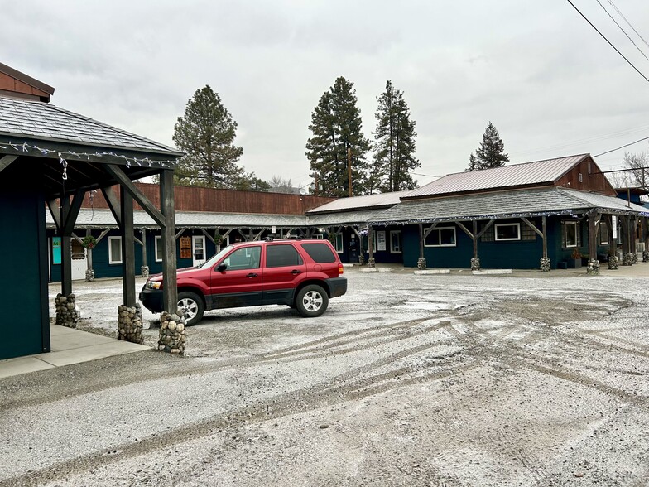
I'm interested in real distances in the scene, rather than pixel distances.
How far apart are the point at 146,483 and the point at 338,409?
198 cm

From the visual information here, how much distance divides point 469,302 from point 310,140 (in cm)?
4704

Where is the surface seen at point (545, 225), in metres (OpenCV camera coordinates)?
(10.04, -0.81, 21.42)

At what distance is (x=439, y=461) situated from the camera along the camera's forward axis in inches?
142

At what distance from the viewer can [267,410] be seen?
4738 mm

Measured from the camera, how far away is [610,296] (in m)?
12.8

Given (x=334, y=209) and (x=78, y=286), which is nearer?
(x=78, y=286)

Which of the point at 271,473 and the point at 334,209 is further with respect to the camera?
the point at 334,209

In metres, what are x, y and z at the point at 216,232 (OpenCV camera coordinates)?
(-6.59, -0.68, 28.81)

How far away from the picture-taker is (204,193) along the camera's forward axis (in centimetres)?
3259

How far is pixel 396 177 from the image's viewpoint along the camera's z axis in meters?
55.2

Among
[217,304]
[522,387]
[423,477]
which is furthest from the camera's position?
[217,304]

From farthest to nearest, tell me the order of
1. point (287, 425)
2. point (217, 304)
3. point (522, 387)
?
point (217, 304)
point (522, 387)
point (287, 425)

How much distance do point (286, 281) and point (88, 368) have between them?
472 centimetres

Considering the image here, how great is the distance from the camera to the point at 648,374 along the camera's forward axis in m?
5.69

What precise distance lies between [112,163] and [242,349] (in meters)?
3.39

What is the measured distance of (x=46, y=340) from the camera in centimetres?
738

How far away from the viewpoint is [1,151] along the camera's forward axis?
5723mm

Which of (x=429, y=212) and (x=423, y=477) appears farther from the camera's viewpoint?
(x=429, y=212)

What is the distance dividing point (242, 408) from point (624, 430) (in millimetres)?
3502

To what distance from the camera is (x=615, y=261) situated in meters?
22.0

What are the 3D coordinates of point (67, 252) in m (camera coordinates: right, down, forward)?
(-5.60, 0.19, 10.29)

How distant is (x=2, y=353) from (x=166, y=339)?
2.40 m
